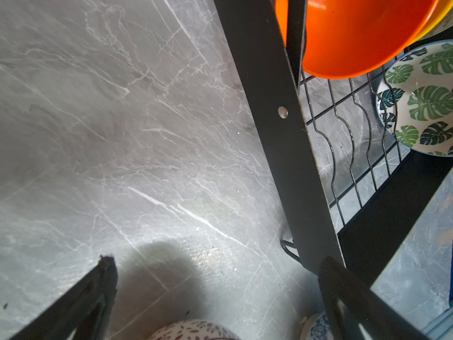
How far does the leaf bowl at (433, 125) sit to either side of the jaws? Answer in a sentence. The side offset from the fingertips to the leaf bowl at (433, 125) works out to 27.7 cm right.
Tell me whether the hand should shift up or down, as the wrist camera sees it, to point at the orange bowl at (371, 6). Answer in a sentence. For pointing at the orange bowl at (371, 6), the required shift in the wrist image is up.
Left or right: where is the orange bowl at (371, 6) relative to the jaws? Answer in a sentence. Relative to my fingers, the orange bowl at (371, 6) is on my right.
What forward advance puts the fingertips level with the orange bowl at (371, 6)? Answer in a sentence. Depth-wise, along the approach, the orange bowl at (371, 6) lies in front of the fingers by 13.6 cm.
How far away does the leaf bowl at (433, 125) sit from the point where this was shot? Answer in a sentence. Along the camera's viewing axis, the leaf bowl at (433, 125) is 27.1 cm out.
